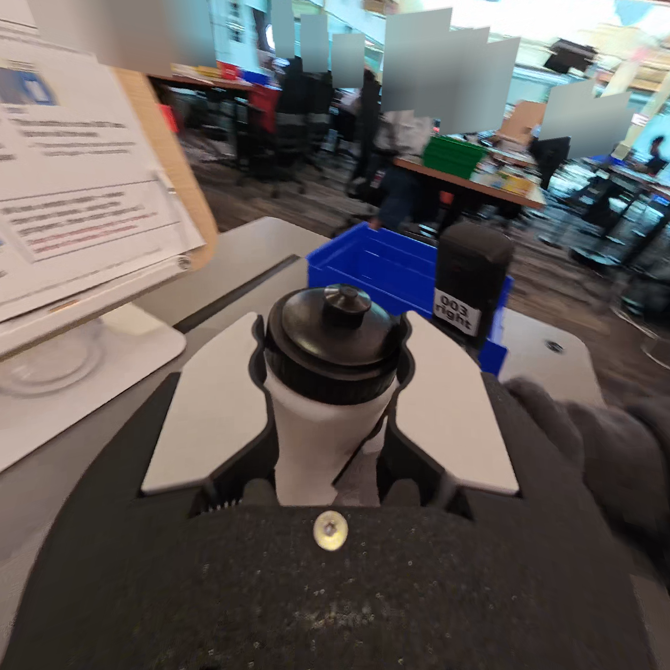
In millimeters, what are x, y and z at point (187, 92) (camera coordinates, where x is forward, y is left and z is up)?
(4206, 2206, 3621)

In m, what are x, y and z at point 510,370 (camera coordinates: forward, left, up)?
(0.451, -0.281, -0.056)

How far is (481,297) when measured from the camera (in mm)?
186

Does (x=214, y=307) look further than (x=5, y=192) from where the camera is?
Yes

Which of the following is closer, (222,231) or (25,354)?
(25,354)

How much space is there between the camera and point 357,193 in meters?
2.009

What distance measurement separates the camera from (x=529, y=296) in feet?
7.184

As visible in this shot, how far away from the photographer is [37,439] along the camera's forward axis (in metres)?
0.252

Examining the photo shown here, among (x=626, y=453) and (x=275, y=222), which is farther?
(x=275, y=222)

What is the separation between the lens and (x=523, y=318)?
22.98 inches

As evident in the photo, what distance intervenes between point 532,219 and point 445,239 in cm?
485.9

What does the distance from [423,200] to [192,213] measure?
6.031 feet

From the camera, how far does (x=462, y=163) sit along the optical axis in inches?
54.54

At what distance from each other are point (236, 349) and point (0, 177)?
0.232 m

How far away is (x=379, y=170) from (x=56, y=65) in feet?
6.326

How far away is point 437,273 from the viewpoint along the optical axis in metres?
0.206

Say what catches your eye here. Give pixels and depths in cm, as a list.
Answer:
- lid (332, 348): 11.2 cm
- blue bin (366, 268): 57.4 cm

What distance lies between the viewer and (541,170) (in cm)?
240.3
